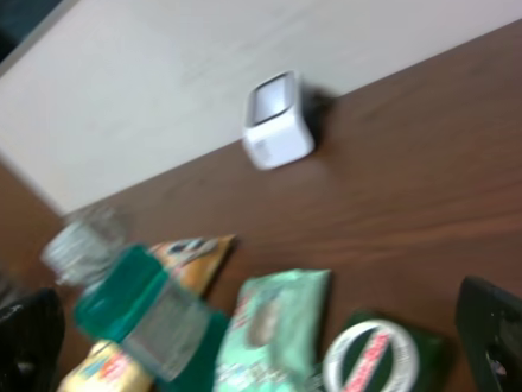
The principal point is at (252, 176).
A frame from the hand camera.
[request] How is the teal packet positioned relative to the gripper's fingertips? Answer with x, y, z in millimetres, where the camera axes are x right, y down, z forward.
[reply] (9, 91, 168)
[request] vector from the fingertips to the white barcode scanner, camera axes (x right, y down, z forward), in millimetres?
[reply] (34, -82, 416)
